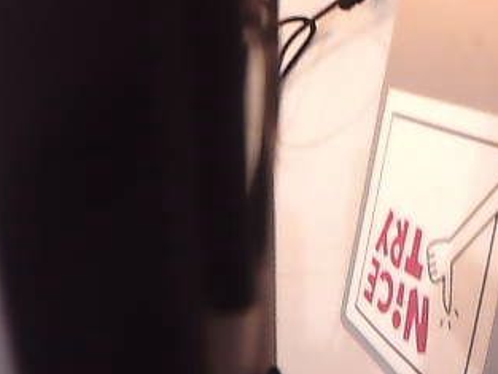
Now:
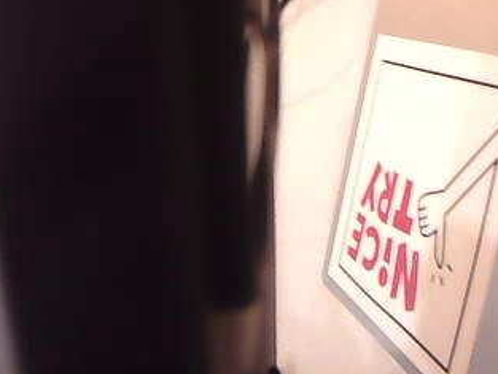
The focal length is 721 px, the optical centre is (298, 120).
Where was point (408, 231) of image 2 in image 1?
[418, 277]
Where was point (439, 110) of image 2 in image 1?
[445, 163]
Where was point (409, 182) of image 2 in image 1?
[419, 230]
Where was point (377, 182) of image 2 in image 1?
[390, 228]
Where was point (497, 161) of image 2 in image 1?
[497, 214]
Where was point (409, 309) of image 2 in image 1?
[421, 351]
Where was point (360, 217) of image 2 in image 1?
[375, 261]
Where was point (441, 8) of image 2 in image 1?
[445, 68]
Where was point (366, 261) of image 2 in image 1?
[381, 304]
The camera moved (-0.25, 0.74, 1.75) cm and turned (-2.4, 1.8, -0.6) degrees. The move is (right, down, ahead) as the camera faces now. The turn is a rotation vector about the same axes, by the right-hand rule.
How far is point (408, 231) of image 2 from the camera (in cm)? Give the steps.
In image 1: (418, 277)
Lens distortion: small
With the camera's turn undone = (418, 277) rotated by (2.4, -1.8, 0.6) degrees = (392, 246)
Disparity in x = 392 - 408 = -16 px
Pixels from centre = 392 - 298 = 94 px
Depth = (focal length · move right - pixels from centre · move ahead) / disparity = (721 · (-0.25) - 94 · 1.75) / (-16) = (-180.25 - 164.5) / (-16) = -344.75 / (-16) = 21.5 cm
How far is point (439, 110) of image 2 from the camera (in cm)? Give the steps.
In image 1: (445, 163)
Lens distortion: small
With the camera's turn undone = (445, 163) rotated by (2.4, -1.8, 0.6) degrees = (421, 134)
Disparity in y = 134 - 110 = 24 px
Pixels from centre = 134 - 120 = 14 px
Depth = (focal length · move down - pixels from centre · move ahead) / disparity = (721 · 0.74 - 14 · 1.75) / 24 = (533.54 - 24.5) / 24 = 509.04 / 24 = 21.2 cm
